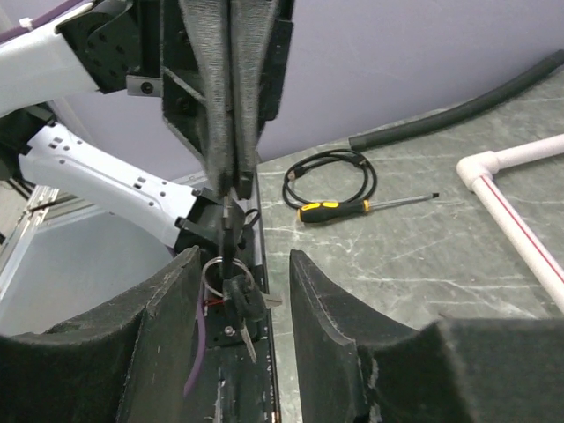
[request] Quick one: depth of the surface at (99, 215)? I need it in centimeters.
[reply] Roughly 76.6cm.
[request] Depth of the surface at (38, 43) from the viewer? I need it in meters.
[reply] Roughly 0.286m.
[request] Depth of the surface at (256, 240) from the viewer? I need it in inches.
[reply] Roughly 23.5in.
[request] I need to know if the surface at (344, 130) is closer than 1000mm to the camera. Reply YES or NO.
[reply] YES.
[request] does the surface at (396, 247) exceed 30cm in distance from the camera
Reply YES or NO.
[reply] YES.
